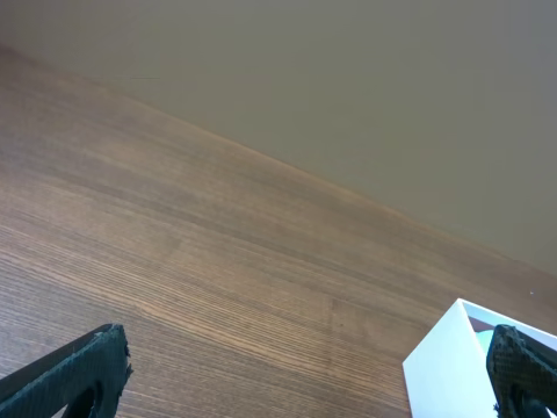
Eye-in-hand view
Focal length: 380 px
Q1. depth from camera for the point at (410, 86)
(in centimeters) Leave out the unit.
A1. 54.1

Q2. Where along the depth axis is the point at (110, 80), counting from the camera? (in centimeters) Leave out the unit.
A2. 60.4

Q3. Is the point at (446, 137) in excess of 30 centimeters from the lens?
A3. Yes

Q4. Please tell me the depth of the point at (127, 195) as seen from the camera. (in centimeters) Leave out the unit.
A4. 40.6

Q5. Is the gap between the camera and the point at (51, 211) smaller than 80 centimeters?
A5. Yes

